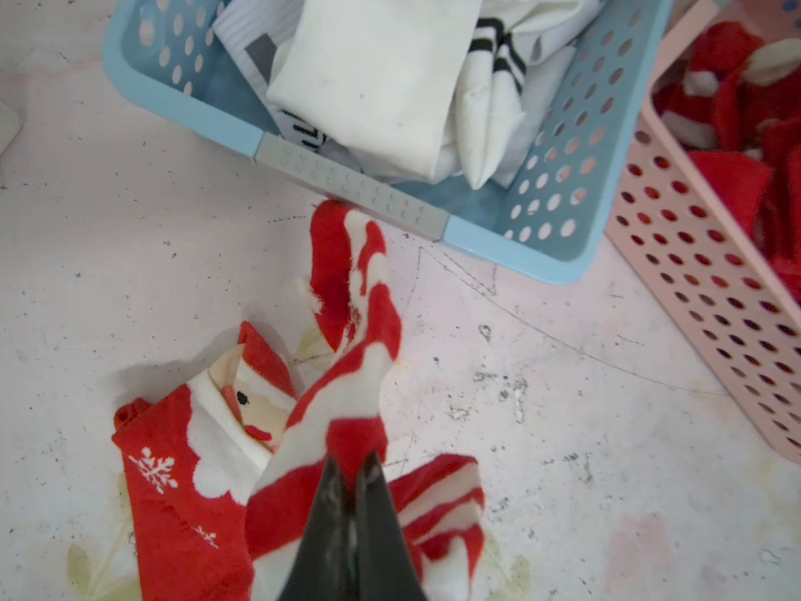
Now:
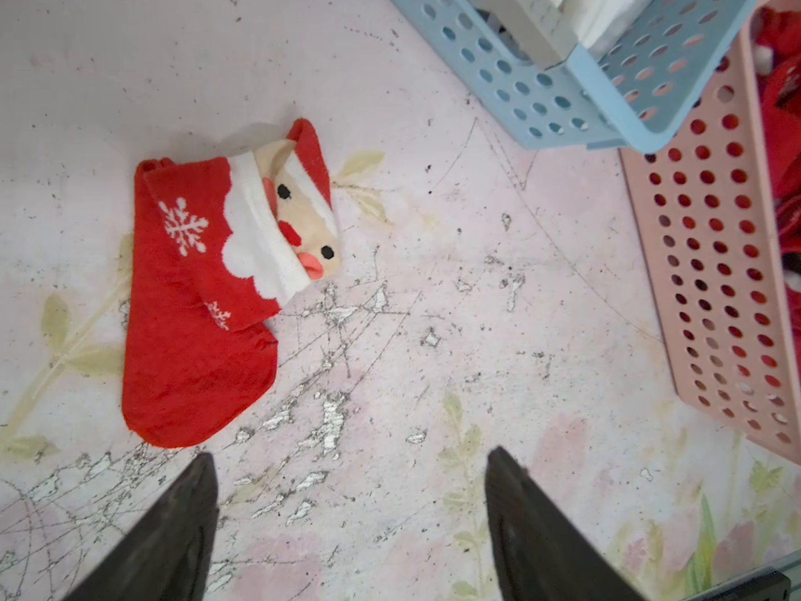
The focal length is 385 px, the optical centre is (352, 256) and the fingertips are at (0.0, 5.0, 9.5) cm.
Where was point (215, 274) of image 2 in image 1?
[192, 503]
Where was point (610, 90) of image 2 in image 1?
[504, 243]
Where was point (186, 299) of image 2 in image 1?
[181, 520]
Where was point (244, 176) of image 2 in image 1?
[204, 395]
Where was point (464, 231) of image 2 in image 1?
[441, 358]
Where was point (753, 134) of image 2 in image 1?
[704, 198]
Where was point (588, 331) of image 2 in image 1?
[624, 413]
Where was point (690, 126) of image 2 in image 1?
[644, 192]
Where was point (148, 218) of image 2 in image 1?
[132, 459]
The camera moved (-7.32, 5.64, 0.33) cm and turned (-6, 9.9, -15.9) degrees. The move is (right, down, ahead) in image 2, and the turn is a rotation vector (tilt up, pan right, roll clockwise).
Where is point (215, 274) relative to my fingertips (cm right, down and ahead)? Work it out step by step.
Match in image 1: (192, 503)
Lens distortion: small
Corrected for the turn = (192, 503) rotated by (6, -9.9, 15.9) degrees = (58, 408)
Shift in x = 58 − 215 = -157 px
Pixels from centre = 58 − 352 = -294 px
Depth = (focal length × move right − pixels from centre × move ahead) / shift = (385 × (-7.32) − (-294) × 0.33) / (-157) = (-2818.2 − (-97.02)) / (-157) = -2721.18 / (-157) = 17.3 cm
Right of the camera = (x − centre x) × depth / focal length = (215 − 352) × 17.3 / 385 = -6.2 cm
Down from the camera = (y − centre y) × depth / focal length = (274 − 256) × 17.3 / 385 = 0.8 cm
From the fingertips = (right, down, depth) − fingertips = (-6.2, 0.8, 17.3) − (0.0, 5.0, 9.5) = (-6.2, -4.2, 7.8) cm
Between the fingers? no
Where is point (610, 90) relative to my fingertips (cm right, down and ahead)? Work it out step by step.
Match in image 1: (504, 243)
Lens distortion: small
Corrected for the turn = (504, 243) rotated by (6, -9.9, 15.9) degrees = (436, 236)
Shift in x = 436 − 610 = -174 px
Pixels from centre = 436 − 352 = 84 px
Depth = (focal length × move right − pixels from centre × move ahead) / shift = (385 × (-7.32) − 84 × 0.33) / (-174) = (-2818.2 − 27.72) / (-174) = -2845.92 / (-174) = 16.4 cm
Right of the camera ≈ 11.1 cm
Down from the camera ≈ -6.6 cm
From the fingertips = (right, down, depth) − fingertips = (11.1, -6.6, 16.4) − (0.0, 5.0, 9.5) = (11.1, -11.6, 6.9) cm
Between the fingers? no
